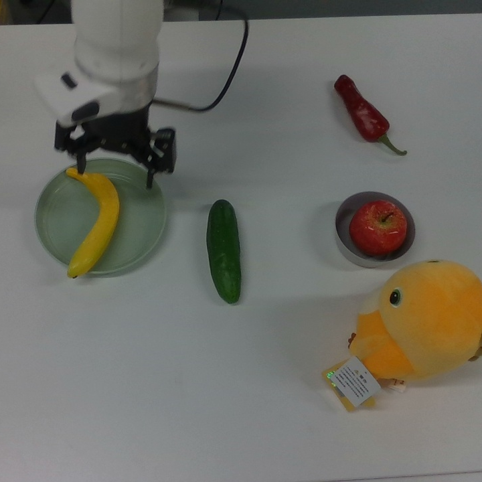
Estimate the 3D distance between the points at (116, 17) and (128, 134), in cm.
16.6
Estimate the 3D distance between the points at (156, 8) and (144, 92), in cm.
10.0
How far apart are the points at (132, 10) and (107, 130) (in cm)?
16.8
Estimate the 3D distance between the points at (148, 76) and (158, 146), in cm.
12.3
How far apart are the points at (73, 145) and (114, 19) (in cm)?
24.7
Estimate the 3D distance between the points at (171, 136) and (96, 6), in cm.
21.8
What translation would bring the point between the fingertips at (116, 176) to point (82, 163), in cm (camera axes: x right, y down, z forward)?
-4.1, -1.4, -2.0
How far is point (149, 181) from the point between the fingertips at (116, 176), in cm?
5.2
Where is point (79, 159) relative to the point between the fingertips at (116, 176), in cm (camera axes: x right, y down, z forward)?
-4.1, -1.8, -3.5
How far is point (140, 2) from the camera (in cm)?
52.8
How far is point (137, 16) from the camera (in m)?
0.538
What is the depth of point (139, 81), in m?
0.609
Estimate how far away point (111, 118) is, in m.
0.652
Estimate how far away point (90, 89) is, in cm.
59.8
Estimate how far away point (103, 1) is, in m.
0.521
